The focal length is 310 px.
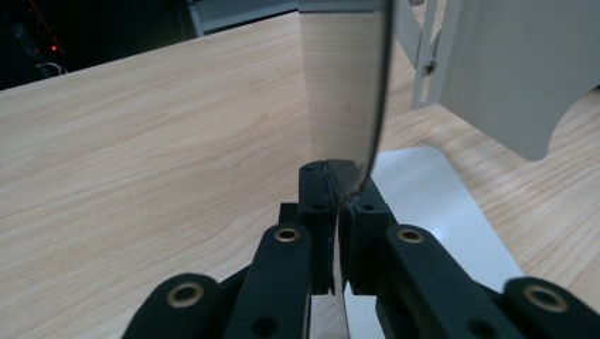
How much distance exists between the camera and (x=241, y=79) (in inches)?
12.33

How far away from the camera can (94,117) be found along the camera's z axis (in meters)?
0.283

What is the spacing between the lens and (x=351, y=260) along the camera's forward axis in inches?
3.16

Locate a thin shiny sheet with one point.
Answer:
[343, 85]

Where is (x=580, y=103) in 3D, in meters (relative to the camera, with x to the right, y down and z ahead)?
(0.213, -0.051, 0.232)

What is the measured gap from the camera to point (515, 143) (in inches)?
7.28

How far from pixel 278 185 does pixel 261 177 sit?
0.049 feet

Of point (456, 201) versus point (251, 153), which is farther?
point (251, 153)

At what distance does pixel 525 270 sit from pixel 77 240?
9.44 inches

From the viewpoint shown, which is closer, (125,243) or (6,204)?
(125,243)

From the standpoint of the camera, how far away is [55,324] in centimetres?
14.4

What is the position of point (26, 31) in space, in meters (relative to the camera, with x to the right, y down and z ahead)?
(-1.184, -0.598, 1.320)

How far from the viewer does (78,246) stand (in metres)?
0.177

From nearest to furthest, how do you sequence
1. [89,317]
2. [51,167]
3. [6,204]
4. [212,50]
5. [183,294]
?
[183,294] < [89,317] < [6,204] < [51,167] < [212,50]

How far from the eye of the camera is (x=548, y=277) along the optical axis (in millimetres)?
139

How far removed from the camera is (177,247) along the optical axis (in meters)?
0.170

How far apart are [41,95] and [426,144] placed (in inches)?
15.41

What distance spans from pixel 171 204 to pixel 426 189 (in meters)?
0.158
